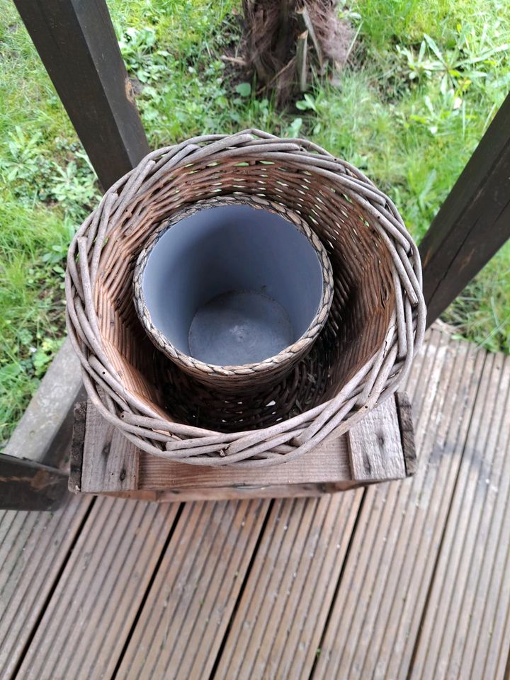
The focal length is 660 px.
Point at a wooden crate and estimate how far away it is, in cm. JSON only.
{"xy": [290, 478], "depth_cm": 71.0}
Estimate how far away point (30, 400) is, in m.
1.006
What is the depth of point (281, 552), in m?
0.916
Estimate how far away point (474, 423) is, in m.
0.994
